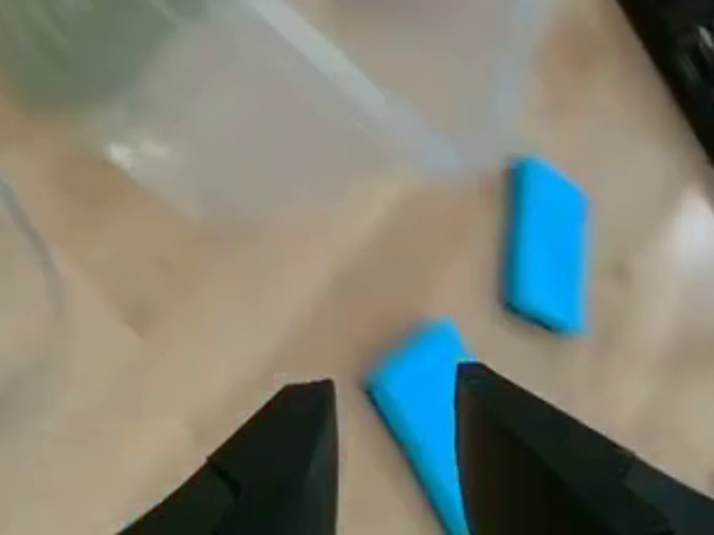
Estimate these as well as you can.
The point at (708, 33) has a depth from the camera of 69 centimeters.
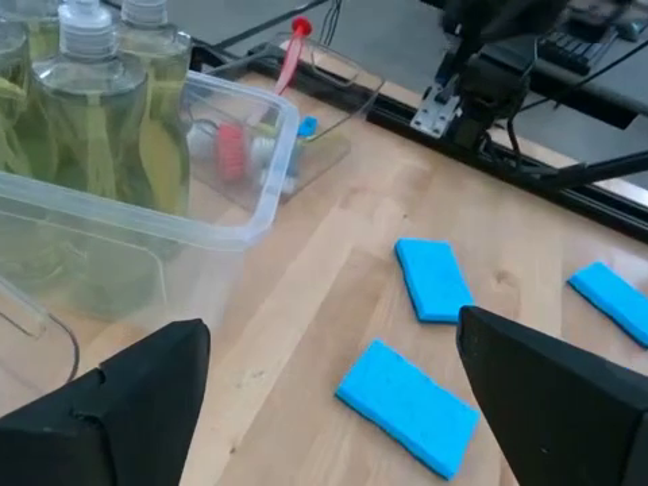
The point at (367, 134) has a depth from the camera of 68 centimeters.
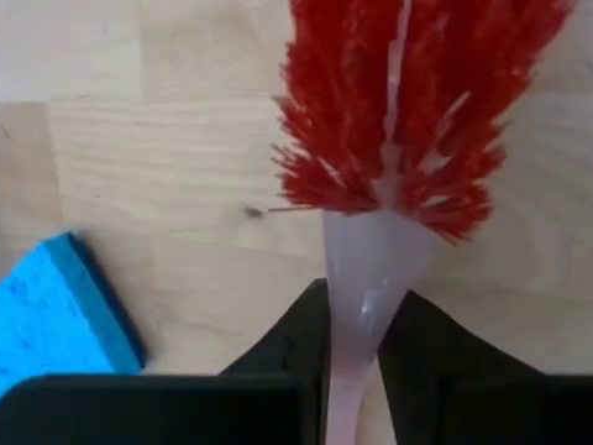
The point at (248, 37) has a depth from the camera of 12 centimeters.
